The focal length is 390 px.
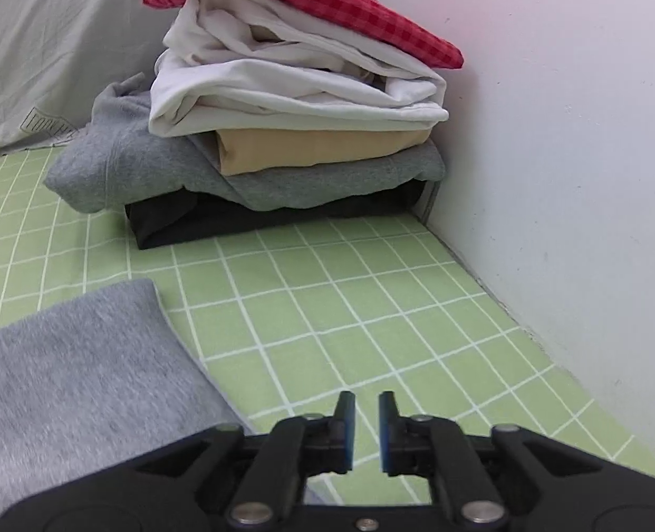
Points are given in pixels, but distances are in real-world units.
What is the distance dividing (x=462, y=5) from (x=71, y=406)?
451 mm

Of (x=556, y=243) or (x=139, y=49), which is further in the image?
(x=139, y=49)

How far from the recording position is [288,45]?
0.823 ft

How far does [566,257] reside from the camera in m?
0.260

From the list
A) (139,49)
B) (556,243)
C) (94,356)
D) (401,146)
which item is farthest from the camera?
(139,49)

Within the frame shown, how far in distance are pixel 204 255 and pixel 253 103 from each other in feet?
0.414

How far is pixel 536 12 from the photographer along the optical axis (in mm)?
243

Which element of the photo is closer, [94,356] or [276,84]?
[94,356]

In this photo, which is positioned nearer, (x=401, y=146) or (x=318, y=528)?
(x=318, y=528)

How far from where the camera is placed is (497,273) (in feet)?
1.075

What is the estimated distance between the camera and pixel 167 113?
0.729ft

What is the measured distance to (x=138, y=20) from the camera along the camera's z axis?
1.234ft

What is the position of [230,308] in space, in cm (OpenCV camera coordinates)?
(-6.7, 2.8, 26.3)

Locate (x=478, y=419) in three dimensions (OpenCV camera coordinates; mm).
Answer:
(95, 98, 223)

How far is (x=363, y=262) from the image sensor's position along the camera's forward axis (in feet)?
1.098

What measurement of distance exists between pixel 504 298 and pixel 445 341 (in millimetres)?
88

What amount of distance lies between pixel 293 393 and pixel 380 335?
80 millimetres

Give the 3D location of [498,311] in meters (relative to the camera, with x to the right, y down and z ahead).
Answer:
(0.149, 0.038, 0.318)

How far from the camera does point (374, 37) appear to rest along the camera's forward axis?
0.260 metres

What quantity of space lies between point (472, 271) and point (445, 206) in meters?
0.071

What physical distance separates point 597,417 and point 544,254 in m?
0.137

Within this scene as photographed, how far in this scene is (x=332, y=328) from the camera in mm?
267

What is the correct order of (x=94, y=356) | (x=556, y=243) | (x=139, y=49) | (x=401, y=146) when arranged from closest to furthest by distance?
(x=94, y=356) → (x=556, y=243) → (x=401, y=146) → (x=139, y=49)
